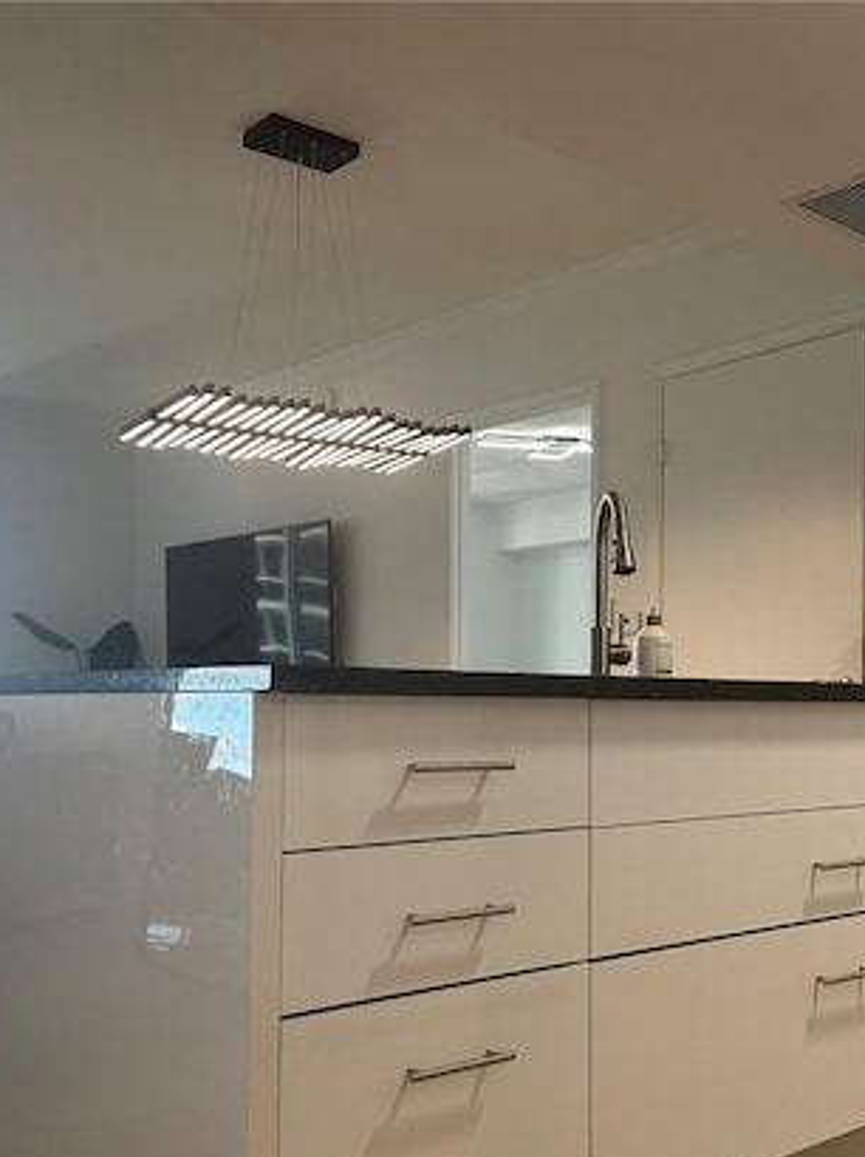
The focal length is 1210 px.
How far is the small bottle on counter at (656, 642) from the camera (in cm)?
258.8
